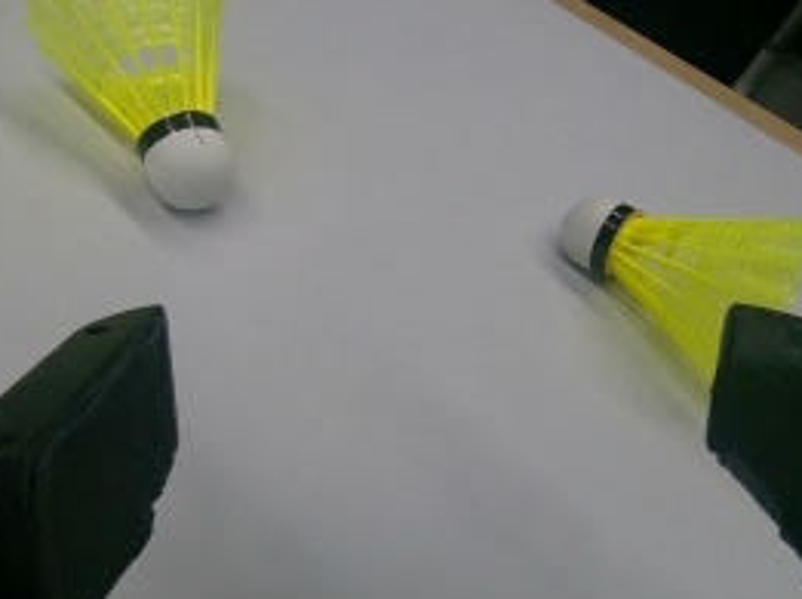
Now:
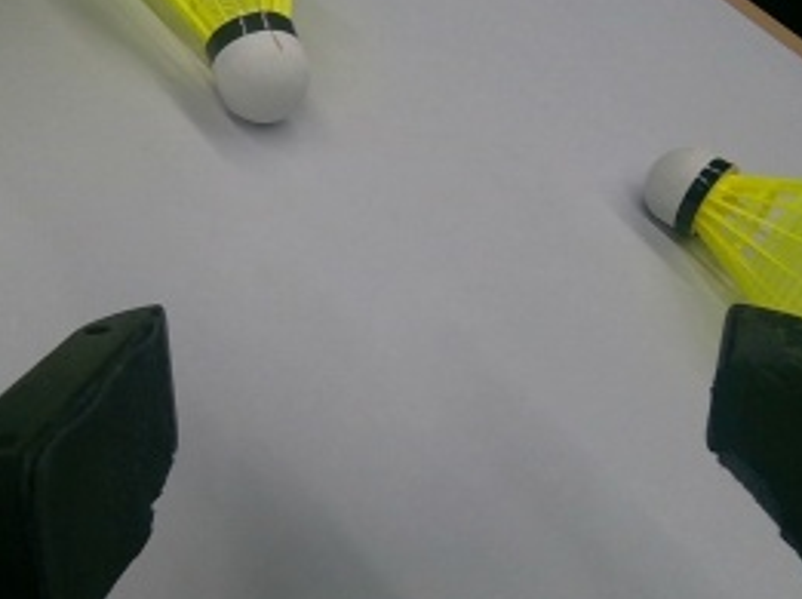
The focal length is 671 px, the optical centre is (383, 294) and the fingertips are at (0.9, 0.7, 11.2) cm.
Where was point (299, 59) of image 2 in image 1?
[222, 152]
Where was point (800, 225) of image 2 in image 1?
[695, 260]
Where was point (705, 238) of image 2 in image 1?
[620, 278]
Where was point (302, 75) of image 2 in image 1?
[226, 165]
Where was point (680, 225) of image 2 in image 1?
[596, 269]
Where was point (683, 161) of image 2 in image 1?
[591, 209]
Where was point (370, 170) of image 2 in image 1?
[299, 245]
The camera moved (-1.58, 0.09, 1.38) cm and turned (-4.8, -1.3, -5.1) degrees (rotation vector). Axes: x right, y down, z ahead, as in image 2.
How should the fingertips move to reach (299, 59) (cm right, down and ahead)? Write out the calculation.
Same point in image 1: (222, 152)
Lens distortion: small
Without the rotation = (222, 152) rotated by (4.8, 1.3, 5.1) degrees = (251, 80)
Parallax in x = 251 - 299 = -48 px
Pixels from centre = 251 - 383 = -132 px
Depth = (focal length * move right - pixels from centre * move ahead) / parallax = (671 * (-1.58) - (-132) * 1.38) / (-48) = (-1060.18 - (-182.16)) / (-48) = -878.02 / (-48) = 18.3 cm
Right of the camera = (x - centre x) * depth / focal length = (299 - 383) * 18.3 / 671 = -2.3 cm
Down from the camera = (y - centre y) * depth / focal length = (59 - 294) * 18.3 / 671 = -6.4 cm
Offset = (right, down, depth) - fingertips = (-2.3, -6.4, 18.3) - (0.9, 0.7, 11.2) = (-3.2, -7.1, 7.1) cm
Would the fingertips close on that exact spot? no
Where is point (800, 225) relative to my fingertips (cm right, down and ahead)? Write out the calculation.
Same point in image 1: (695, 260)
Lens distortion: small
Without the rotation = (695, 260) rotated by (4.8, 1.3, 5.1) degrees = (720, 232)
Parallax in x = 720 - 800 = -80 px
Pixels from centre = 720 - 383 = 337 px
Depth = (focal length * move right - pixels from centre * move ahead) / parallax = (671 * (-1.58) - 337 * 1.38) / (-80) = (-1060.18 - 465.06) / (-80) = -1525.24 / (-80) = 19.1 cm
Right of the camera = (x - centre x) * depth / focal length = (800 - 383) * 19.1 / 671 = 11.9 cm
Down from the camera = (y - centre y) * depth / focal length = (225 - 294) * 19.1 / 671 = -2.0 cm
Offset = (right, down, depth) - fingertips = (11.9, -2.0, 19.1) - (0.9, 0.7, 11.2) = (11.0, -2.7, 7.9) cm
Would the fingertips close on that exact spot? no
